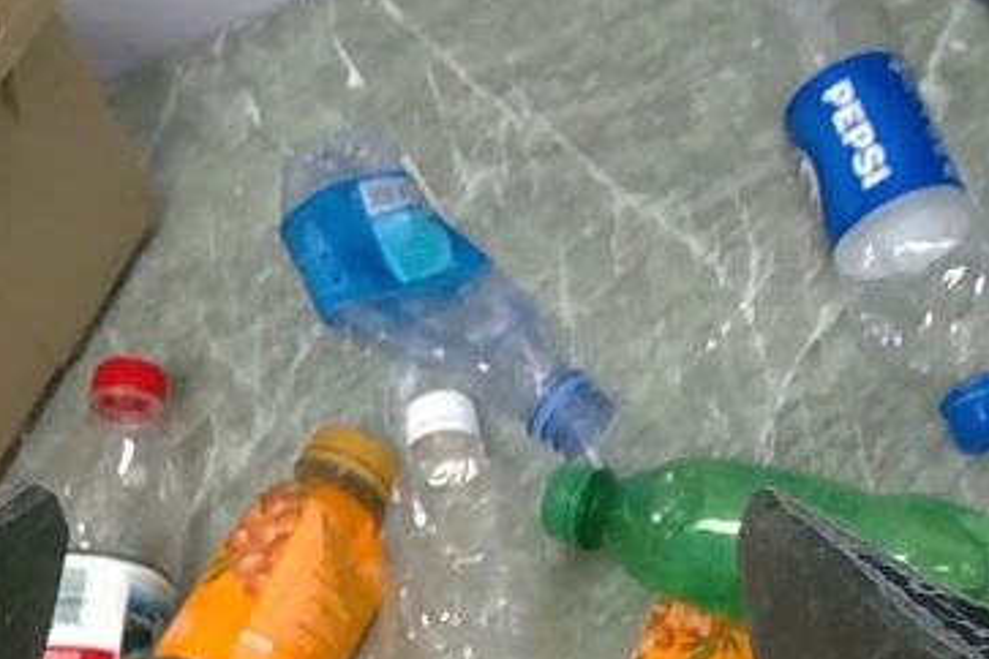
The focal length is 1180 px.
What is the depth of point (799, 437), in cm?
46.8
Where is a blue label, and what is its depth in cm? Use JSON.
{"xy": [859, 126], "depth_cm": 47.7}
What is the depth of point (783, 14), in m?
0.544
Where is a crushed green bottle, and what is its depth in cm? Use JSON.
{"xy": [660, 516], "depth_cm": 41.1}
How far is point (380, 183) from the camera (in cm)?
53.0
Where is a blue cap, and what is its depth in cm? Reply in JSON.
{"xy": [987, 412], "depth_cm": 42.4}
